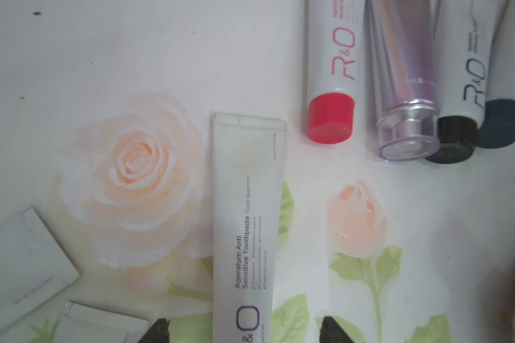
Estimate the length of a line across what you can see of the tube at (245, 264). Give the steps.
Actual size ≈ 3.5 cm
Opposite edges: (214, 263), (274, 265)
Apparent size = √((274 − 214)² + (265 − 263)²) = 60 px
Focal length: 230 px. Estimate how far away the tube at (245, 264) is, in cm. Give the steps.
Depth = focal length × actual size ÷ apparent size = 230 × 3.5 ÷ 60 = 13.4 cm
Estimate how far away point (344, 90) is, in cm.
13.9
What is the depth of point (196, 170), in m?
0.146
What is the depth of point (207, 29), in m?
0.156
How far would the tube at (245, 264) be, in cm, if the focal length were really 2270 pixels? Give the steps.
Depth = focal length × actual size ÷ apparent size = 2270 × 3.5 ÷ 60 = 132.4 cm
